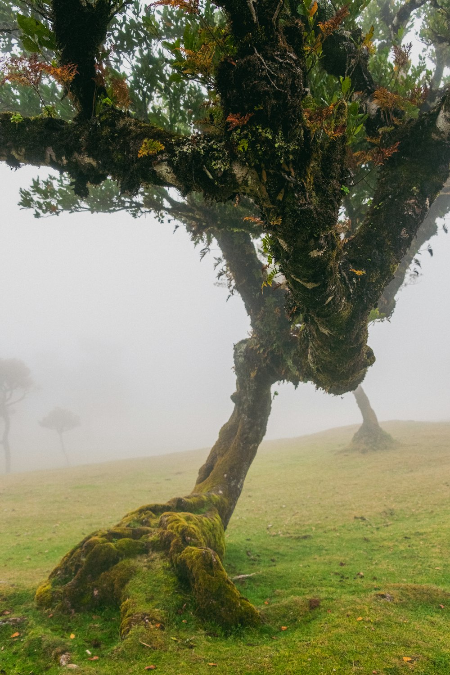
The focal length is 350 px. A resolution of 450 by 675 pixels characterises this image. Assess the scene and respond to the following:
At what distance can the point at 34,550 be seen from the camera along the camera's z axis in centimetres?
1295

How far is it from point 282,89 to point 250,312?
984 cm

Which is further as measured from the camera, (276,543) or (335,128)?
(276,543)

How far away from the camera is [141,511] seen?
9875 millimetres

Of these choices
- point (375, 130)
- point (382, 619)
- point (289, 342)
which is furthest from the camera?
point (289, 342)

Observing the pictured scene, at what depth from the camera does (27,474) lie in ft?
120

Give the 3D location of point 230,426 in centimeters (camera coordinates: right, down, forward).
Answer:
(22, 351, 1388)

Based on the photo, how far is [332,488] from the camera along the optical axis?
20.4m

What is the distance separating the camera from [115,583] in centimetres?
703

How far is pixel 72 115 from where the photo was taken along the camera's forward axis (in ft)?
35.8

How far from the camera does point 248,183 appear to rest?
14.1 ft

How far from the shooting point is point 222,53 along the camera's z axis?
12.4 ft

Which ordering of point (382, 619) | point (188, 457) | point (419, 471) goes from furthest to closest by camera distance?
point (188, 457), point (419, 471), point (382, 619)

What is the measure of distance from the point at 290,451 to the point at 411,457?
15276 millimetres

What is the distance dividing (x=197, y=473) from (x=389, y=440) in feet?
55.8

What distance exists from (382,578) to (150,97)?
14724 millimetres

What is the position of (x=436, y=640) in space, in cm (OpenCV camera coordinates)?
(313, 447, 520)

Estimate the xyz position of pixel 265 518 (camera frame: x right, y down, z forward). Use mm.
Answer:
(1865, 8386, 16297)

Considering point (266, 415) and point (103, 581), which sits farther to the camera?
point (266, 415)

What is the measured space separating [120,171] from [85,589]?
786 centimetres

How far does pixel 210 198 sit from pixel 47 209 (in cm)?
936

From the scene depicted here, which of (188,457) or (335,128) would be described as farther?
(188,457)

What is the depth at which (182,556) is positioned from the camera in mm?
7254
